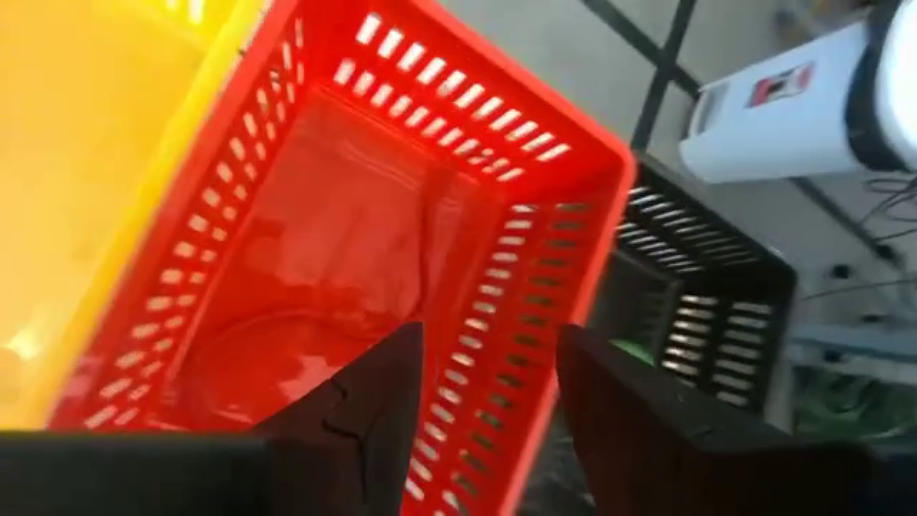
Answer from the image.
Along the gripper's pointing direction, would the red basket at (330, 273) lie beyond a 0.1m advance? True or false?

False.

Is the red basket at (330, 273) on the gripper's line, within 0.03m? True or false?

False.

